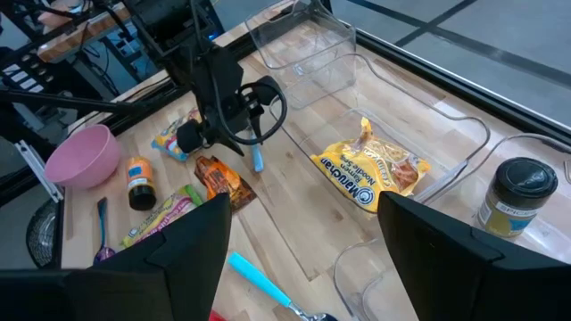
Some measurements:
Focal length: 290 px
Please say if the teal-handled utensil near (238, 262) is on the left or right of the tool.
left

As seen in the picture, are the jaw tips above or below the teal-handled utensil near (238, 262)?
above

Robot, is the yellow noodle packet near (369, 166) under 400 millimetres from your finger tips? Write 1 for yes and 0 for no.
1

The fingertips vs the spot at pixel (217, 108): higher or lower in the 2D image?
lower

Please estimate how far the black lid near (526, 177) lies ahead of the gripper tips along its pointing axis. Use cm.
around 14.1 centimetres

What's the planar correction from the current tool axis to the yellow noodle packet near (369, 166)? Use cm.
right 10.2 centimetres; down 8.9 centimetres

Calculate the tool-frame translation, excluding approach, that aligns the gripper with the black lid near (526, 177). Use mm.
right 208 millimetres; down 51 millimetres

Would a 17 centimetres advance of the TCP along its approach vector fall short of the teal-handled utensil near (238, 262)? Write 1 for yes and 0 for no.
1

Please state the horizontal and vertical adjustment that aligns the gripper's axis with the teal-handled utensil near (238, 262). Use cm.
left 7.4 centimetres; down 21.9 centimetres

